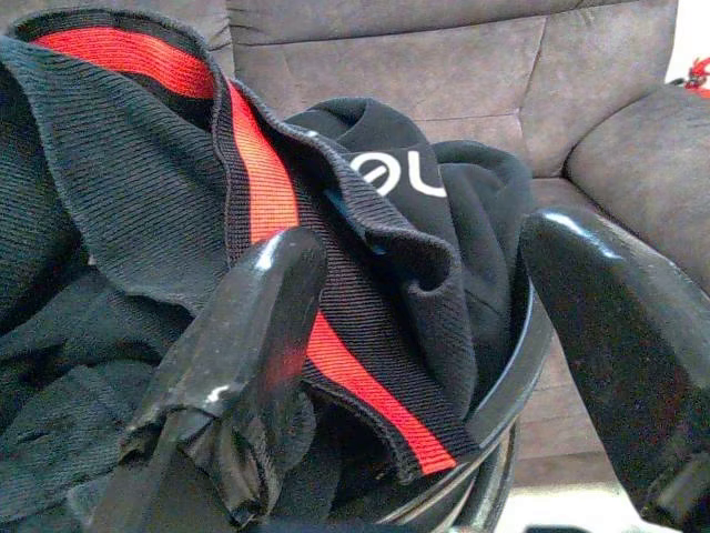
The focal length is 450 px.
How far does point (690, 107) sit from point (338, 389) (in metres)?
0.973

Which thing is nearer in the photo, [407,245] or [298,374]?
[298,374]

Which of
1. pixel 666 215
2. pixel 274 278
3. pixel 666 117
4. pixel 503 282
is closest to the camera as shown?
pixel 274 278

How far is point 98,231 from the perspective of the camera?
0.117 metres

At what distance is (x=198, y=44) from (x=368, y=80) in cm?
79.8

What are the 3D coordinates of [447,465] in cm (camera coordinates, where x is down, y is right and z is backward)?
(5.3, 2.4, -11.8)

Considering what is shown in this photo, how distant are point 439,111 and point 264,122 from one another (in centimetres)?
80.1

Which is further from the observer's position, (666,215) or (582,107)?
(582,107)

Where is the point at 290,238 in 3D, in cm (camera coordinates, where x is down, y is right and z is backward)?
(-0.4, -1.3, -8.7)

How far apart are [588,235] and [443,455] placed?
0.070 metres

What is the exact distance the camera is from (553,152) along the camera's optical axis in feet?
2.944

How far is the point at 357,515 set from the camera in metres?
0.115

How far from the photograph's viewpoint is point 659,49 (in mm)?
872

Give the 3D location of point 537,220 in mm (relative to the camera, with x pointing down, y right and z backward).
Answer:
(-9, 39, -97)

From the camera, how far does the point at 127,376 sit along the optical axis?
0.374ft

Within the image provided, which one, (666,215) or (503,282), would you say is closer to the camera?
(503,282)

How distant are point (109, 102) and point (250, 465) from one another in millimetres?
106

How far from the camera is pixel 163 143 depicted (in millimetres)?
127

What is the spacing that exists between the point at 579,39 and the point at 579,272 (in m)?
0.965

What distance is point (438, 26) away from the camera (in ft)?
2.839

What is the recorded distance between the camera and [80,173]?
0.116 metres

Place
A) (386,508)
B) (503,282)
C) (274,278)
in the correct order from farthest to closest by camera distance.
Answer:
(503,282), (386,508), (274,278)

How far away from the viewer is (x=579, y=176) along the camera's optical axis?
0.874 m
